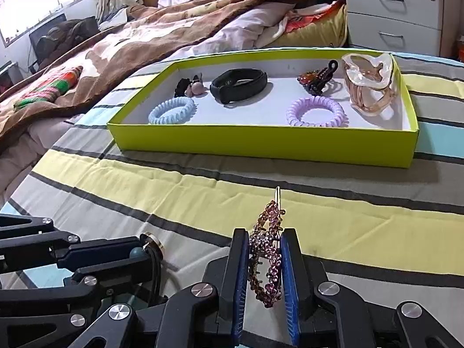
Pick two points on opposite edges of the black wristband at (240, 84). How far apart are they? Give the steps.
Real size ≈ 6.2 cm
Edges: (210, 91), (267, 78)
Size in the image = √((267 − 210)² + (91 − 78)²) = 58 px
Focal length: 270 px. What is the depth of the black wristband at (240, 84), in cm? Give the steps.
Distance from the camera = focal length × real size ÷ size in the image = 270 × 6.2 ÷ 58 = 28.9 cm
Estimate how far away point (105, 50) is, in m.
0.921
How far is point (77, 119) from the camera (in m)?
0.509
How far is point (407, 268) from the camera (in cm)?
12.6
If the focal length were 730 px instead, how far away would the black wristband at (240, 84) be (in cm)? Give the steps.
Distance from the camera = focal length × real size ÷ size in the image = 730 × 6.2 ÷ 58 = 78.0 cm
